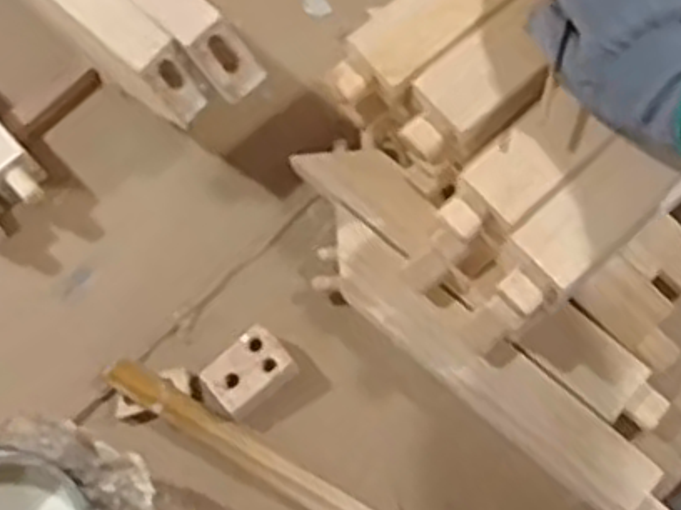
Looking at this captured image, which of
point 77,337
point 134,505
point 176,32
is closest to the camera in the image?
point 134,505

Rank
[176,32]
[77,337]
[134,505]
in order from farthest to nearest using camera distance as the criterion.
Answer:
1. [77,337]
2. [176,32]
3. [134,505]

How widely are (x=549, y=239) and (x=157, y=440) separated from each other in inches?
11.36

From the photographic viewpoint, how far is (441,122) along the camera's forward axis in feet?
2.020

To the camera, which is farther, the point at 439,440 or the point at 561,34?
the point at 439,440

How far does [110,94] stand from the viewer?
753 millimetres

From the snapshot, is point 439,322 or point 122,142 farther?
point 122,142

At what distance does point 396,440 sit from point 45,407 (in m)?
0.231

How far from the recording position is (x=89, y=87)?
29.62 inches

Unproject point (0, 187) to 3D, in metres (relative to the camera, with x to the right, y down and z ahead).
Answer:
(-0.220, -0.043, 0.688)

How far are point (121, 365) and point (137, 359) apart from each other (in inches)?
0.46

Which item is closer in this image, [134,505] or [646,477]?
[134,505]

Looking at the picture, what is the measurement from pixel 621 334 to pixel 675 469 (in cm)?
9.6

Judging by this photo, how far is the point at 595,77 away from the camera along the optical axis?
0.562 metres

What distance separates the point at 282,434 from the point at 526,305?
0.637 ft

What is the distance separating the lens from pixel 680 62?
0.557 meters

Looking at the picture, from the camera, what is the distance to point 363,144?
71.5 centimetres

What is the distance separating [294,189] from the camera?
0.734m

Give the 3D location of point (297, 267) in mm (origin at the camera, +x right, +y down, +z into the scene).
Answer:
(-29, 9, 716)

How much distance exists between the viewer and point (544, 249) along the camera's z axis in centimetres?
58.4

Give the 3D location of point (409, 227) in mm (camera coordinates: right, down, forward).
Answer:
(46, -18, 692)

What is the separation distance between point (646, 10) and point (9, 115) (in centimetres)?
43.9

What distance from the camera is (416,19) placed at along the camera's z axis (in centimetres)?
62.2
